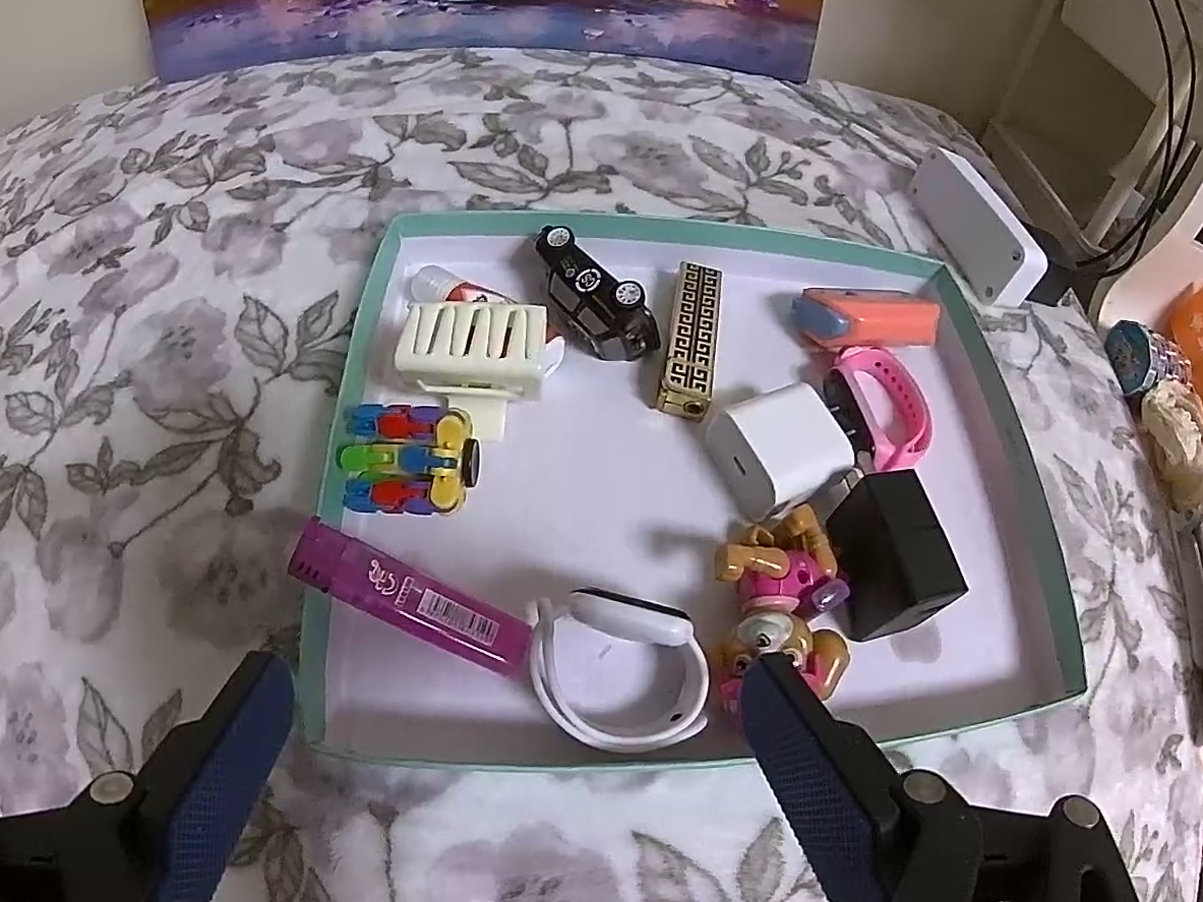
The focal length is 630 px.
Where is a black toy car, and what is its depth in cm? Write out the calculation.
Position in the image: (602, 291)
Endpoints: (567, 329), (611, 274)
Size in pixels = sqrt((611 - 567)^2 + (329 - 274)^2) = 70 px
Physical size: about 2.9 cm
Distance = focal length * physical size / size in pixels = 630 * 2.9 / 70 = 26.1 cm
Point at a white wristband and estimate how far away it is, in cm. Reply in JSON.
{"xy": [616, 665], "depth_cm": 20.0}
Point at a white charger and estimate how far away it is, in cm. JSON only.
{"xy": [773, 442], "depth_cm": 20.7}
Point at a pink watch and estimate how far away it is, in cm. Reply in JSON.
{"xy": [886, 401], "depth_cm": 24.9}
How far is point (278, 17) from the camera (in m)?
0.389
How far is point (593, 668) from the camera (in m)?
0.200
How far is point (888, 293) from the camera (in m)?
0.250
